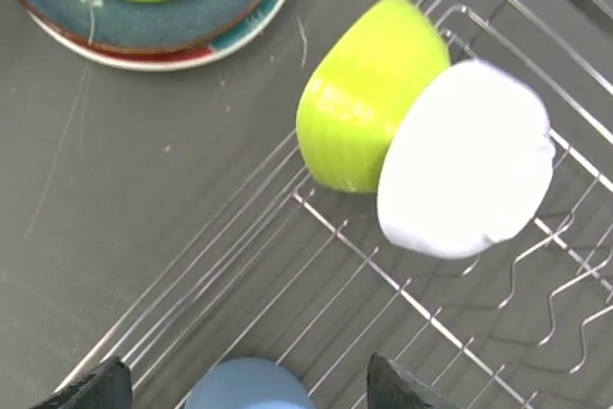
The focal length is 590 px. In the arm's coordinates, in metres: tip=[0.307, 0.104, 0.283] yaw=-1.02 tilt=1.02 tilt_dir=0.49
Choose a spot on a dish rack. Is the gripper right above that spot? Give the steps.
Dish rack: pixel (579, 336)
Going straight down, the gripper lands at: (213, 371)
Gap right in the picture ≈ 0.276 m
Gap up in the picture ≈ 0.027 m
Picture right, in the arm's axes = (cos(yaw), sin(yaw)) = (cos(-1.02), sin(-1.02)) = (0.523, -0.852)
Picture up, in the arm's axes = (-sin(yaw), cos(yaw)) = (0.852, 0.523)
Move = gap right * picture right + gap up * picture up = 0.276 * (0.523, -0.852) + 0.027 * (0.852, 0.523) = (0.167, -0.221) m
New position = tip + move = (0.307, 0.104) + (0.167, -0.221) = (0.474, -0.117) m
Length of the move = sqrt(0.167^2 + (-0.221)^2) = 0.277 m
Lined up (within 0.02 m)? 0.277 >= 0.02, so no
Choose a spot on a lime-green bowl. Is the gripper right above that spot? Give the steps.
Lime-green bowl: pixel (357, 98)
Going straight down, the gripper lands at: (213, 371)
Gap right in the picture ≈ 0.065 m
Gap up in the picture ≈ 0.137 m
Picture right, in the arm's axes = (cos(yaw), sin(yaw)) = (cos(-1.02), sin(-1.02)) = (0.523, -0.852)
Picture up, in the arm's axes = (-sin(yaw), cos(yaw)) = (0.852, 0.523)
Move = gap right * picture right + gap up * picture up = 0.065 * (0.523, -0.852) + 0.137 * (0.852, 0.523) = (0.151, 0.016) m
New position = tip + move = (0.307, 0.104) + (0.151, 0.016) = (0.458, 0.120) m
Length of the move = sqrt(0.151^2 + 0.016^2) = 0.152 m
Lined up (within 0.02 m)? 0.152 >= 0.02, so no
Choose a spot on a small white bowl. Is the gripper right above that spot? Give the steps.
Small white bowl: pixel (466, 167)
Going straight down, the gripper lands at: (213, 371)
Gap right in the picture ≈ 0.118 m
Gap up in the picture ≈ 0.100 m
Picture right, in the arm's axes = (cos(yaw), sin(yaw)) = (cos(-1.02), sin(-1.02)) = (0.523, -0.852)
Picture up, in the arm's axes = (-sin(yaw), cos(yaw)) = (0.852, 0.523)
Move = gap right * picture right + gap up * picture up = 0.118 * (0.523, -0.852) + 0.100 * (0.852, 0.523) = (0.147, -0.048) m
New position = tip + move = (0.307, 0.104) + (0.147, -0.048) = (0.454, 0.056) m
Length of the move = sqrt(0.147^2 + (-0.048)^2) = 0.155 m
Lined up (within 0.02 m)? 0.155 >= 0.02, so no
